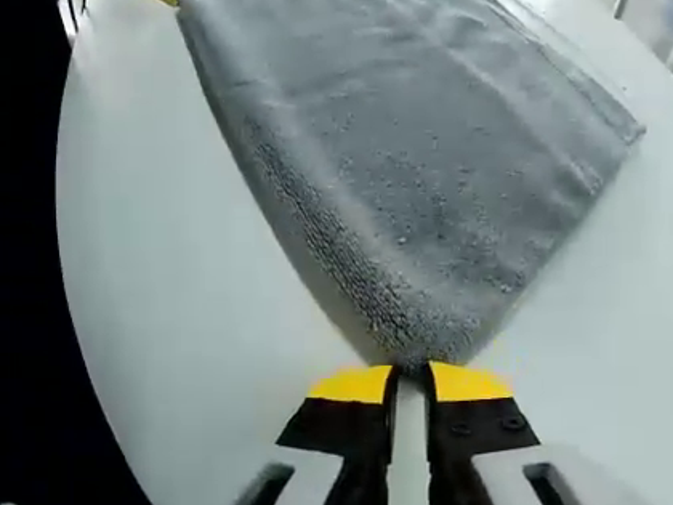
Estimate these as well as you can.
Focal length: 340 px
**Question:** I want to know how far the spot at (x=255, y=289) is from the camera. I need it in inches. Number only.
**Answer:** 5

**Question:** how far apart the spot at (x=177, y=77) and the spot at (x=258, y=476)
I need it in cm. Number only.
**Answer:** 22

